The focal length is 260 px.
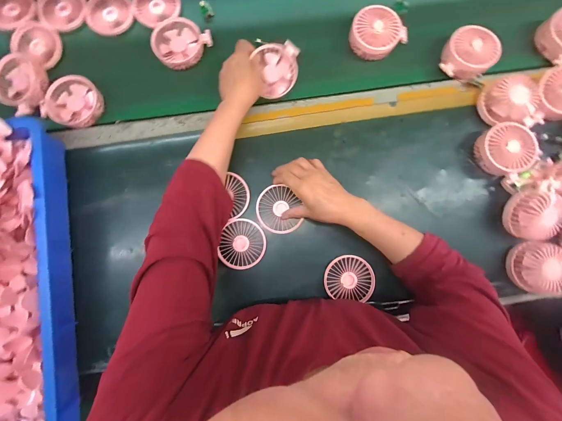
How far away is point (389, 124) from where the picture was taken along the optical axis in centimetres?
48.6

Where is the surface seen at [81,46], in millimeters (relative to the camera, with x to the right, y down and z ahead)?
(-391, -323, 502)

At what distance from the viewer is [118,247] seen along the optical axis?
479 mm

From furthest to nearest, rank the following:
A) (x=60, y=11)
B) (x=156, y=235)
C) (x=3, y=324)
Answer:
(x=60, y=11)
(x=3, y=324)
(x=156, y=235)

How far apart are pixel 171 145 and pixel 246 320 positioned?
0.34 m

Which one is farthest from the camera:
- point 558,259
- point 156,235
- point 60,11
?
point 60,11

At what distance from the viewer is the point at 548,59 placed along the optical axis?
49.3 centimetres

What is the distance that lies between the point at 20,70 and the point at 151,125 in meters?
0.25

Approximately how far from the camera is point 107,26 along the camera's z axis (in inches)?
19.55

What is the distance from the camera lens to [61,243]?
0.43m

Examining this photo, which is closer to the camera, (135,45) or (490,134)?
(490,134)

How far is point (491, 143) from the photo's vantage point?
44.3cm

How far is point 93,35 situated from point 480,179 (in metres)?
0.80

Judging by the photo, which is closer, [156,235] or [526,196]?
[156,235]

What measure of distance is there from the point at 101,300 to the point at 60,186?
0.21 m

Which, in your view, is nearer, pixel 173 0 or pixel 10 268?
pixel 10 268

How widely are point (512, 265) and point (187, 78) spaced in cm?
74.3

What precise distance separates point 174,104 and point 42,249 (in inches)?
15.04

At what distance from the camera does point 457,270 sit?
1.210 ft

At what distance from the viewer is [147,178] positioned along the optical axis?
47.8cm

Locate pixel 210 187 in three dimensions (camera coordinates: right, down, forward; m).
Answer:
(-0.099, -0.032, 0.359)

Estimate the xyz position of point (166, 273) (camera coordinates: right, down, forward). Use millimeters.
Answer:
(-125, 69, 278)

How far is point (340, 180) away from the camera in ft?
1.61
